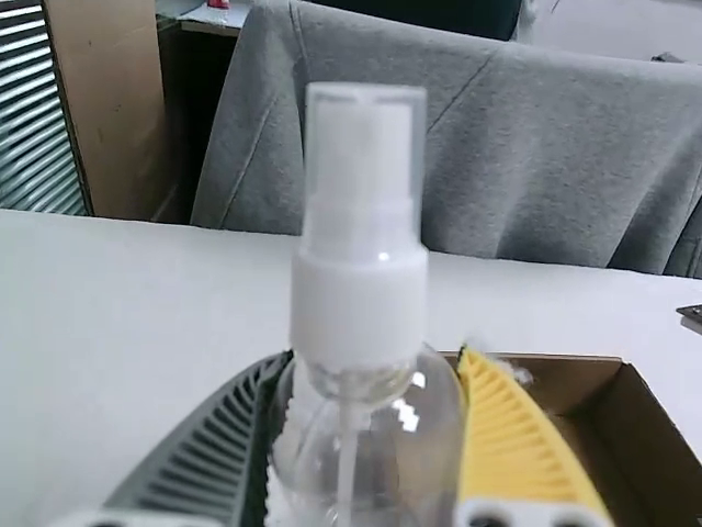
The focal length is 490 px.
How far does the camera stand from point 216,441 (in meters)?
0.114

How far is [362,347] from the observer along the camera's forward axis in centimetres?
12.1

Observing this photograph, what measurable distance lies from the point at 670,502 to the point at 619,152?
0.286 metres

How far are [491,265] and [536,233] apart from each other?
0.182 feet

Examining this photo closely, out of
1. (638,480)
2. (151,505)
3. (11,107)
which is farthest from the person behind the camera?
(11,107)

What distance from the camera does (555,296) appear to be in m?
0.440

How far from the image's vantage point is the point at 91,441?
26.7 centimetres

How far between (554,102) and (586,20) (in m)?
1.866

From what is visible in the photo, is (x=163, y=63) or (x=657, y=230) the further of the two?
(x=163, y=63)

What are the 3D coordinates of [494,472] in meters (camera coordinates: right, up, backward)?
(0.031, -0.045, -0.108)

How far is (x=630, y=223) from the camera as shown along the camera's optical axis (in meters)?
0.485

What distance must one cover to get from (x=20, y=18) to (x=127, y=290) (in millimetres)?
574

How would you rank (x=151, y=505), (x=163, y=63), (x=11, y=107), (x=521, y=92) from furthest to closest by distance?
(x=163, y=63), (x=11, y=107), (x=521, y=92), (x=151, y=505)

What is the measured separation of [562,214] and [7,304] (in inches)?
17.98

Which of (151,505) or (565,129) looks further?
(565,129)

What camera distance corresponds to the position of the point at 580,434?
0.311 metres

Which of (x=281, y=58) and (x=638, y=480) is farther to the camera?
(x=281, y=58)

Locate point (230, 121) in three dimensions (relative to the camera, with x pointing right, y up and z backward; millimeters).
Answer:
(-109, 128, -443)

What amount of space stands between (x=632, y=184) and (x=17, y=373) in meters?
0.494

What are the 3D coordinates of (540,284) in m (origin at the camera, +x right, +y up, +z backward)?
(0.171, -0.018, -0.451)

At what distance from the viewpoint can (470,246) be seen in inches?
18.42

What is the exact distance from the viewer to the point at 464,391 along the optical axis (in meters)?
0.137

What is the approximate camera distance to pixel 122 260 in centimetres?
39.7
